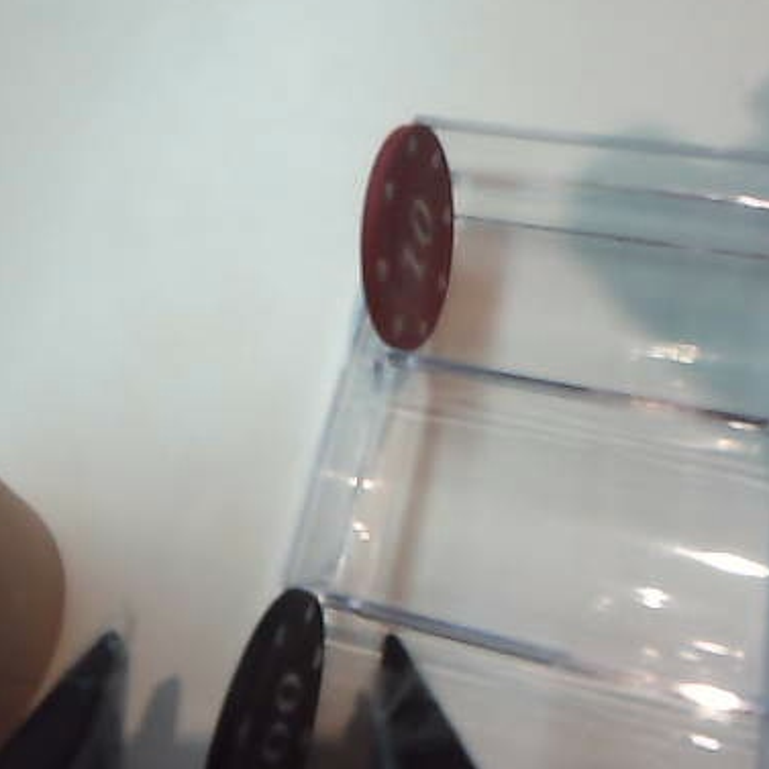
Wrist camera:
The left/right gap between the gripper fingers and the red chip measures 0.020 m right.
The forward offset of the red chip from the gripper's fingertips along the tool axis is 0.074 m.
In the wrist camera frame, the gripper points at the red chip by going up.
